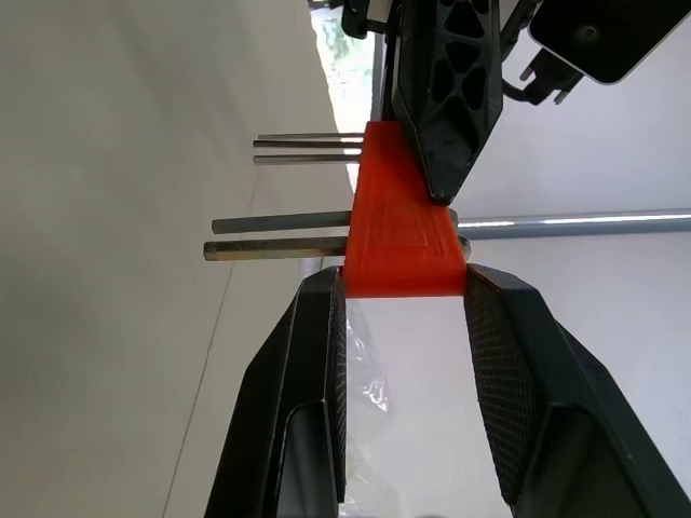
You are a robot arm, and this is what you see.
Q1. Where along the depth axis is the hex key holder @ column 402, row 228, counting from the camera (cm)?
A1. 10.6 cm

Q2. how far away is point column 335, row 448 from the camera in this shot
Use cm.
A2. 6.7 cm

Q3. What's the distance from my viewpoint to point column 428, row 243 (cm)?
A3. 10.2 cm

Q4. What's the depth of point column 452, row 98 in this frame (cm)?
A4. 10.2 cm

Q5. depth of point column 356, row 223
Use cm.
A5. 10.9 cm

